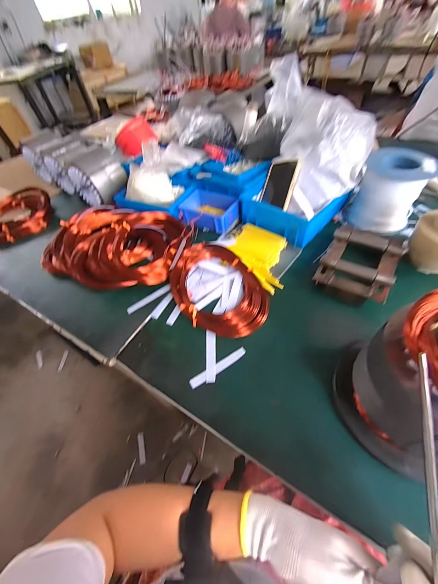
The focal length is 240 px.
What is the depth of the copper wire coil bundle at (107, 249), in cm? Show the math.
Opposite edges: (46, 246), (179, 256)
Real span ≈ 32.5 cm
Span in pixels = √((179 - 46)² + (256 - 246)²) = 133 px
Distance = focal length · real span / span in pixels = 240 · 32.5 / 133 = 58.6 cm
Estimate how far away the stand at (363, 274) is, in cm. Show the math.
Opposite edges: (322, 255), (395, 281)
Real span ≈ 16.5 cm
Span in pixels = √((395 - 322)² + (281 - 255)²) = 77 px
Distance = focal length · real span / span in pixels = 240 · 16.5 / 77 = 51.4 cm
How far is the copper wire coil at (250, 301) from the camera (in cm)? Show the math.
Opposite edges: (182, 251), (257, 329)
Real span ≈ 22.3 cm
Span in pixels = √((257 - 182)² + (329 - 251)²) = 108 px
Distance = focal length · real span / span in pixels = 240 · 22.3 / 108 = 49.6 cm
